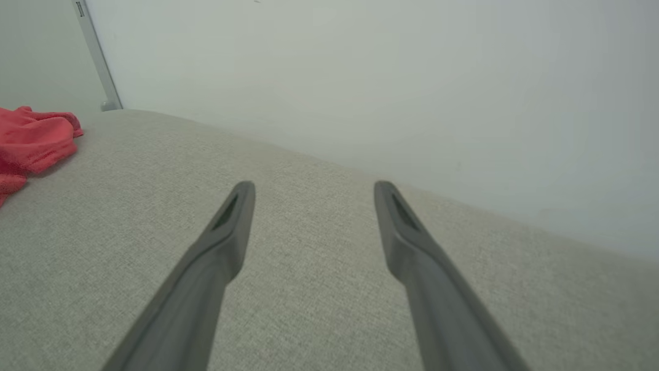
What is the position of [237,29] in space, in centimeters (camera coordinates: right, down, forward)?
(-17.4, -29.5, 54.2)

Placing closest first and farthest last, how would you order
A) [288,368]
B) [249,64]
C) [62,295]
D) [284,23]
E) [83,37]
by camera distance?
[288,368] → [62,295] → [284,23] → [249,64] → [83,37]

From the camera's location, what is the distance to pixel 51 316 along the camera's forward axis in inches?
7.06

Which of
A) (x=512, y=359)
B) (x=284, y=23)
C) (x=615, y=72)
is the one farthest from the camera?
(x=284, y=23)

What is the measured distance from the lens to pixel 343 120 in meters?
0.535

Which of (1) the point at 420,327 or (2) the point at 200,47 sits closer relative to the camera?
(1) the point at 420,327

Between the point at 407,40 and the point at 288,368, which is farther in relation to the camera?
the point at 407,40

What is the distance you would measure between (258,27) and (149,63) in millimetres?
389

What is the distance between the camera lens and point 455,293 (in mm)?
68

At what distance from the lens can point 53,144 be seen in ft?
1.057

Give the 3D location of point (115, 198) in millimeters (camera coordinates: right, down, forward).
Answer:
(-211, 13, 280)

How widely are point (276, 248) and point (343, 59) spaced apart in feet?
1.161

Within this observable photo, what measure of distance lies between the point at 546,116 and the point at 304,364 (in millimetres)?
410

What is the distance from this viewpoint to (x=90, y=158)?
34.6cm

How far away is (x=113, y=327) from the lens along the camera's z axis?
6.97 inches

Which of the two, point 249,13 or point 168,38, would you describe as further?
point 168,38

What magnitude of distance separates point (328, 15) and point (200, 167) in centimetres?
30.4

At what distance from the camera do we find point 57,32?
698 mm

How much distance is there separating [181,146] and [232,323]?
284 millimetres

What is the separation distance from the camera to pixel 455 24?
38.0 centimetres

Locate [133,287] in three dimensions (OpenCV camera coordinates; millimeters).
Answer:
(-136, 71, 200)

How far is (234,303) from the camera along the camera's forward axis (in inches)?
7.63

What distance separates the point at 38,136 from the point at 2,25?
1.877ft
